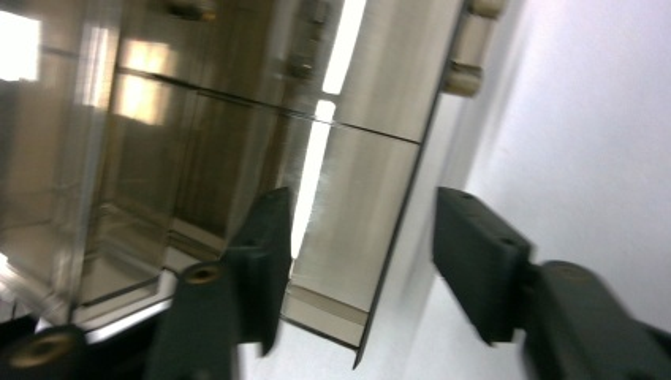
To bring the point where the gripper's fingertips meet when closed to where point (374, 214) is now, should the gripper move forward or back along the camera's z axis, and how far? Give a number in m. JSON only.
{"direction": "forward", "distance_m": 0.060}

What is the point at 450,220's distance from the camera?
0.294 ft

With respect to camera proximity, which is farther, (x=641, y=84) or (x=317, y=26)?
(x=317, y=26)

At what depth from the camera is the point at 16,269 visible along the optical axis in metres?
0.114

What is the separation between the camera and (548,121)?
0.473 feet

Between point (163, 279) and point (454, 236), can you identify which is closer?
point (454, 236)

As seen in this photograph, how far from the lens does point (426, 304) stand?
0.168 metres

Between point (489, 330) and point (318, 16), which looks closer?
point (489, 330)

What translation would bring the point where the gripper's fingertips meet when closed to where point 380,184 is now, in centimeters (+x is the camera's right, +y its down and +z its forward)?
(1.3, -1.0, 5.7)

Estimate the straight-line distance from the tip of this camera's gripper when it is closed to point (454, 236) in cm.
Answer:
3.4

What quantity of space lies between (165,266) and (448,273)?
94 millimetres

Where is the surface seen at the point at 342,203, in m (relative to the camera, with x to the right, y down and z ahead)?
(0.004, 0.007, 0.178)

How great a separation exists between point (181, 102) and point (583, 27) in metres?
0.158

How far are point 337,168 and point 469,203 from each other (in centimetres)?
9.6

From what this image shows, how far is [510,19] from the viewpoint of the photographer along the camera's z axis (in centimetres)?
14.7

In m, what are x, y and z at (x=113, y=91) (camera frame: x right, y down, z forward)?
(-0.062, -0.028, 0.095)

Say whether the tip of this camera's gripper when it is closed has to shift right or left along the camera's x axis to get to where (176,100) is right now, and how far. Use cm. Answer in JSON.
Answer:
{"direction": "left", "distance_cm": 6.3}

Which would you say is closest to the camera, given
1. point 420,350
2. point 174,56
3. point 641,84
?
point 174,56

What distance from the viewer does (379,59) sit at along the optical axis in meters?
0.168

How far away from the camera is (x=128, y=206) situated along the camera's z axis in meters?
0.110

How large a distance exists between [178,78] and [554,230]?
15.8cm

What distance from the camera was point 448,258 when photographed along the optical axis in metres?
0.091

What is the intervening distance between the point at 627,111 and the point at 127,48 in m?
0.177

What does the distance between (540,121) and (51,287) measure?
0.189 metres

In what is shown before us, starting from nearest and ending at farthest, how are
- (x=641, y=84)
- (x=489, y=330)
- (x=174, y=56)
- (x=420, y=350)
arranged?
(x=489, y=330) < (x=174, y=56) < (x=641, y=84) < (x=420, y=350)

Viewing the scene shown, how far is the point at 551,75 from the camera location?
0.468 ft

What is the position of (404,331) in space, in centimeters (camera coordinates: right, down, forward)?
(3.5, 7.1, 17.2)
